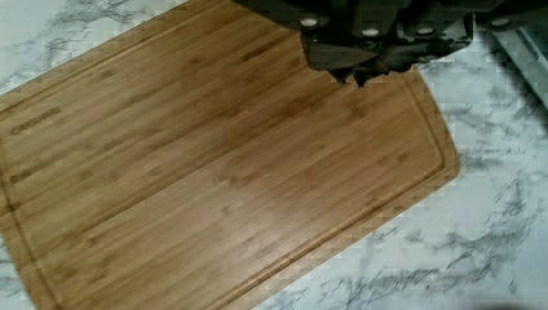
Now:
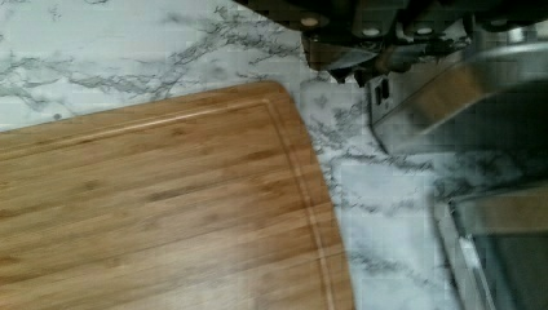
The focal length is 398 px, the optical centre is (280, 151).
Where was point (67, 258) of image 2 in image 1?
[195, 119]
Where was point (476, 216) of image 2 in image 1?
out of view
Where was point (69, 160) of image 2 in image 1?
[169, 48]
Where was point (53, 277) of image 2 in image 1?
[189, 135]
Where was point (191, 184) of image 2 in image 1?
[271, 41]
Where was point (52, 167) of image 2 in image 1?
[158, 56]
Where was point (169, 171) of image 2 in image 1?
[250, 35]
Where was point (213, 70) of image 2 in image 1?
out of view
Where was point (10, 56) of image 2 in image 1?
out of view
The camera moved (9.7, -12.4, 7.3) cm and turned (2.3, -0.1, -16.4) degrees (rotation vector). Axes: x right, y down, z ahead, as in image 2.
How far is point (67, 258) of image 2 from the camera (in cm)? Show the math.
Match in image 1: (195, 119)
Lens distortion: small
With the camera's turn undone = (195, 119) rotated by (-2.3, 0.1, 16.4) degrees = (206, 112)
Disparity in y = 112 - 258 = -146 px
Pixels from centre = 112 - 151 = -39 px
Depth = (focal length * move down - pixels from centre * move ahead) / disparity = (398 * (-12.4) - (-39) * 7.3) / (-146) = (-4935.2 - (-284.7)) / (-146) = -4650.5 / (-146) = 31.9 cm
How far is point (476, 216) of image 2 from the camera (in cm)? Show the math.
Match in image 1: out of view, so can't triangulate
Estimated depth ~ 29.9 cm
